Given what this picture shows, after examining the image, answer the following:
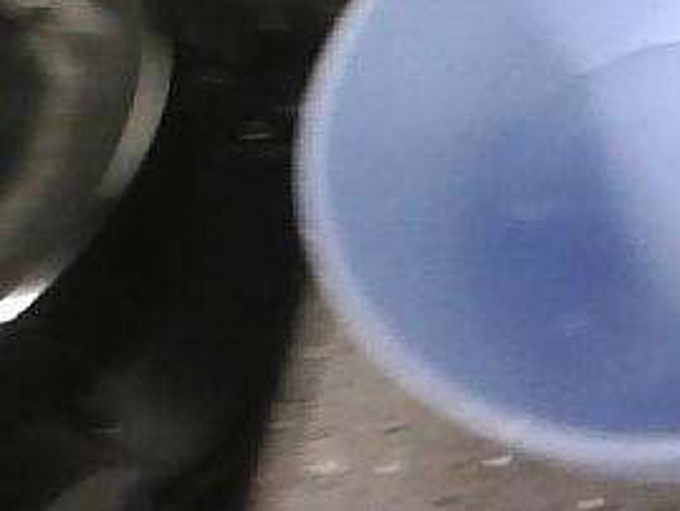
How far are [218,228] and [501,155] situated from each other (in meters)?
0.084

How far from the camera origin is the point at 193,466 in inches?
12.22

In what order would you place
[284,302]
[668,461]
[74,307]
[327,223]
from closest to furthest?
[668,461] → [327,223] → [284,302] → [74,307]

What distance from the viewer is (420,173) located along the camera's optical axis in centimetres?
28.3

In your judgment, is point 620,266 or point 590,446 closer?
point 590,446

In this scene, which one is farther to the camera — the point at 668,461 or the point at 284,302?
the point at 284,302

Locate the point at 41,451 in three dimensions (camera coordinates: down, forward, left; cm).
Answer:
(4.8, 32.8, 7.3)

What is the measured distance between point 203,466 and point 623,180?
12.2 cm

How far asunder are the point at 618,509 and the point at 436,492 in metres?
0.043

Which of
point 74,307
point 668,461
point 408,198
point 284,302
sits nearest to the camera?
point 668,461

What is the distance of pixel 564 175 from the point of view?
298mm

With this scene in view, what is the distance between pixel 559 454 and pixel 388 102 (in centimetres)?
10.0

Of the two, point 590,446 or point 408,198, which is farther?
point 408,198

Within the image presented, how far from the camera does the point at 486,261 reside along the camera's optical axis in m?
0.289

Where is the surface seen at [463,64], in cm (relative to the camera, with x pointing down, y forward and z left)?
(-4.5, 29.0, -2.9)

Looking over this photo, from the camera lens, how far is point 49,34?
1.265 ft

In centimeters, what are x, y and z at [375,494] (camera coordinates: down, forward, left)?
(5.6, 29.3, -0.8)

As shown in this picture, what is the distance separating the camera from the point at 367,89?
0.269 meters

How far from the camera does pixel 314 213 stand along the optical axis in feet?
0.803

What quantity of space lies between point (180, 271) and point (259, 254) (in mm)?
22

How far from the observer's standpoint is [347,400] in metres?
0.307

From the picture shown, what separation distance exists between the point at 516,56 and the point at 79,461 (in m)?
0.147

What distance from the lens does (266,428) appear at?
0.311 meters
